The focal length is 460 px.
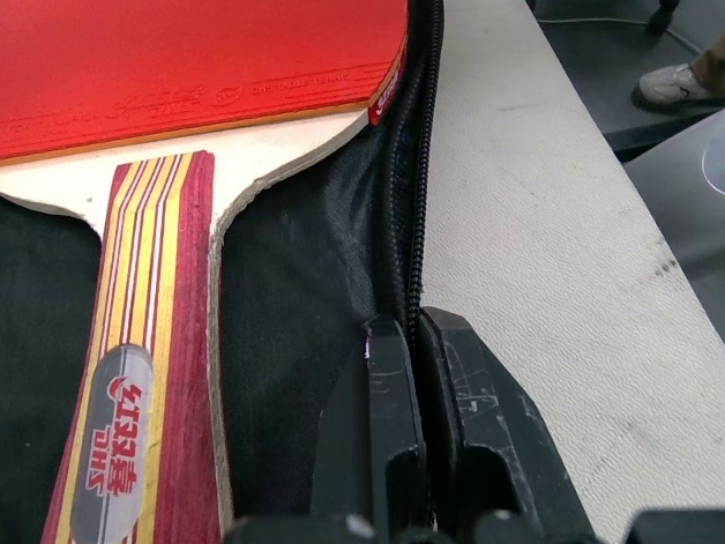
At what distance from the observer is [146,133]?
0.13m

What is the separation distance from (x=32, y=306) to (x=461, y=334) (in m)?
0.11

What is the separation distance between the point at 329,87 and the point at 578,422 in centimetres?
10.8

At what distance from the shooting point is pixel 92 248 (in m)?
0.12

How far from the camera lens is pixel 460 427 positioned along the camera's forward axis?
64 mm

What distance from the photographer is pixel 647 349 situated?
11.0 centimetres

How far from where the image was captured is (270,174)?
114 millimetres

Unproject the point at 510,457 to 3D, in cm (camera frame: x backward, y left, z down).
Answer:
(-6.0, -2.0, 2.5)

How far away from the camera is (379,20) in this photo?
0.14 m

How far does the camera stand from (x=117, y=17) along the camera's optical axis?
155mm

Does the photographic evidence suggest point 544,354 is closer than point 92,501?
No

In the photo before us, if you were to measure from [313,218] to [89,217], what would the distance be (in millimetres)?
56

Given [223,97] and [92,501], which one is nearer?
[92,501]

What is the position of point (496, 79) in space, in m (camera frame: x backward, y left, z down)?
(-0.151, -0.045, -0.065)

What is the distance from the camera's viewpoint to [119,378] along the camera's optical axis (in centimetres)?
9.1

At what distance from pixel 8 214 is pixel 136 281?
2.57 inches

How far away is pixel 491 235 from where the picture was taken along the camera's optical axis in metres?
0.13

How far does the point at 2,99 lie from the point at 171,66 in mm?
51

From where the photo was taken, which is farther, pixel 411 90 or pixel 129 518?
pixel 411 90

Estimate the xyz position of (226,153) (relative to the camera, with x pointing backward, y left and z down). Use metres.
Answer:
(-0.119, 0.035, -0.031)
